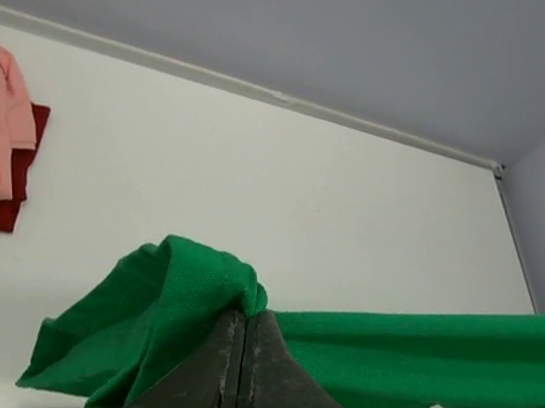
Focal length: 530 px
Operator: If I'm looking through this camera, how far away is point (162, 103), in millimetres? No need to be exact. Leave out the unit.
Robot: 794
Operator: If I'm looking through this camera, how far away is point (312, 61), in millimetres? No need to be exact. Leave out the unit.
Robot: 880
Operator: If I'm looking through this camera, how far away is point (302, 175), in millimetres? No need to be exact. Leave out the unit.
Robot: 848
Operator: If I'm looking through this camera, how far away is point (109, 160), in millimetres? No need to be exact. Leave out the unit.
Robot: 701
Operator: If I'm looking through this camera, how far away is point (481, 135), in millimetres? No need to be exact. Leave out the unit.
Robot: 1062
